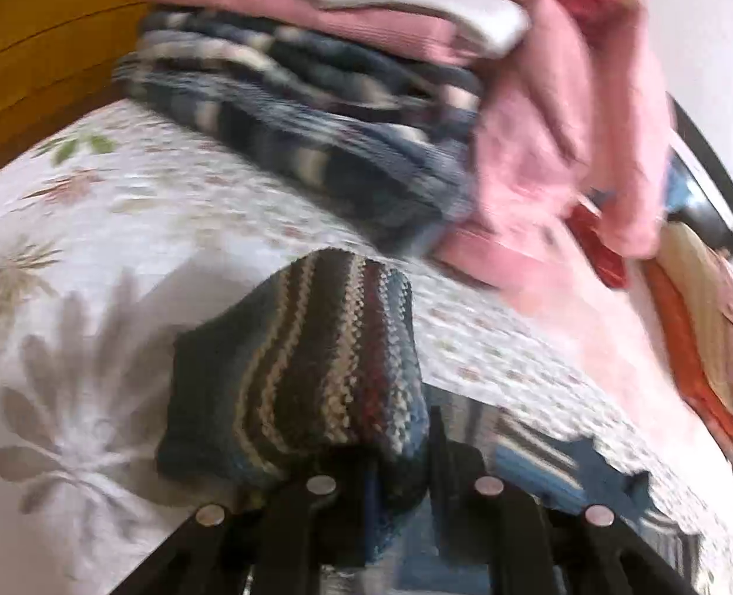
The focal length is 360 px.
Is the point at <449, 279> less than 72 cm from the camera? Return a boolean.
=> True
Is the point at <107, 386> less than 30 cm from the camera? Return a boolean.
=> True
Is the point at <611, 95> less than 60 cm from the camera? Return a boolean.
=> True
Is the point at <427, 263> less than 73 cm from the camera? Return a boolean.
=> True
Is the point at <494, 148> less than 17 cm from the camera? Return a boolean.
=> False
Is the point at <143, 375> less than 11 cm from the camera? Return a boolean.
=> False
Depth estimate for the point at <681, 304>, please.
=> ~67.4 cm
